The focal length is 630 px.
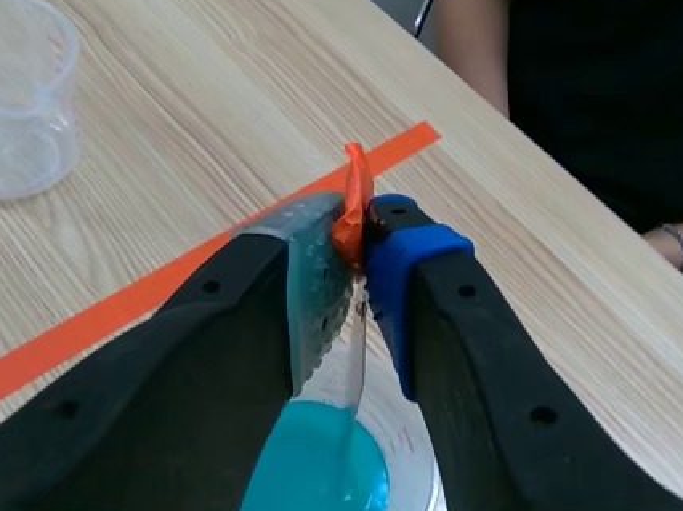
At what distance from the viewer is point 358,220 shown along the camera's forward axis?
0.125m

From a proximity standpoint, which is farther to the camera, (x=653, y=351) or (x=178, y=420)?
(x=653, y=351)

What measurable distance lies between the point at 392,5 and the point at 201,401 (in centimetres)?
95.9

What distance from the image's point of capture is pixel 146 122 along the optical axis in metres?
0.430

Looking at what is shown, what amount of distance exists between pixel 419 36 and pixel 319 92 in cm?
37.7

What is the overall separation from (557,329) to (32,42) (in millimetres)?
360

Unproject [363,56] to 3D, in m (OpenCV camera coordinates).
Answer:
(0.017, -0.161, 0.501)

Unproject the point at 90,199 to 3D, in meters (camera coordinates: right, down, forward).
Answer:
(-0.149, -0.034, 0.393)

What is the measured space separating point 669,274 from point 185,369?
440 mm

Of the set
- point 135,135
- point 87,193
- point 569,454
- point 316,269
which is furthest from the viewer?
point 135,135

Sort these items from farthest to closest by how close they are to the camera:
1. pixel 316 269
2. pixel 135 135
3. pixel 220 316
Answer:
pixel 135 135, pixel 316 269, pixel 220 316

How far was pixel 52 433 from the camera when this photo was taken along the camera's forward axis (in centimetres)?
6.5

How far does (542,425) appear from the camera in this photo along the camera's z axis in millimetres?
67

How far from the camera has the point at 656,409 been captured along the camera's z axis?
0.380 m

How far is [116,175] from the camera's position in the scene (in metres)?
0.405

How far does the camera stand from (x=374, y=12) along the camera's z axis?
534mm

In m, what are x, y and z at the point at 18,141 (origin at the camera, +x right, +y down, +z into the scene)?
(-0.162, -0.058, 0.332)

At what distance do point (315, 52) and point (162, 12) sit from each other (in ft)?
0.393

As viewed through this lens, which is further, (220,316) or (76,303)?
(76,303)

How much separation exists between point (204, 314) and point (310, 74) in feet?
1.387

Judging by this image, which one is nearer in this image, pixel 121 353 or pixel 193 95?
pixel 121 353

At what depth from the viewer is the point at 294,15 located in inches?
20.23

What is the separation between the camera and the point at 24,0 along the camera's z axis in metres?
0.350
